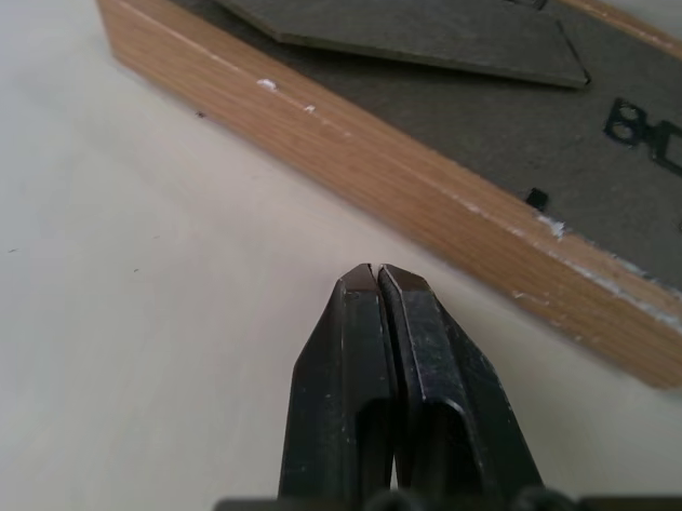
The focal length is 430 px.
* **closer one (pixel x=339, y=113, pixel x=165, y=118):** pixel x=339, y=113
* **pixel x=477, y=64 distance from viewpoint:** 11 centimeters
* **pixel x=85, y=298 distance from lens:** 10 centimeters
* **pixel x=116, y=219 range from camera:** 11 centimeters
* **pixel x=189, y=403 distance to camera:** 9 centimeters
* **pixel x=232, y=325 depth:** 10 centimeters
